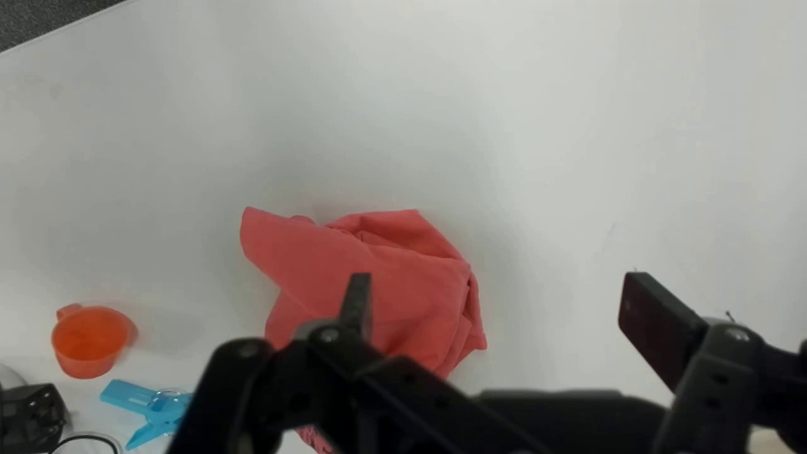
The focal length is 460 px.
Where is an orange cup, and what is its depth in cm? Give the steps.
Position in the image: (93, 330)
Opposite edges: (89, 378), (96, 306)
Span in the image = √((96 − 89)² + (378 − 306)²) = 72 px
Actual span ≈ 6.3 cm
Depth = focal length × actual span ÷ span in the image = 460 × 6.3 ÷ 72 = 40.2 cm
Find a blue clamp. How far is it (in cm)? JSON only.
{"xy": [161, 405], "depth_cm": 46.7}
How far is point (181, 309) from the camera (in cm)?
43.7
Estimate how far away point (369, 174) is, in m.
0.37
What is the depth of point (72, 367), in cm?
40.3
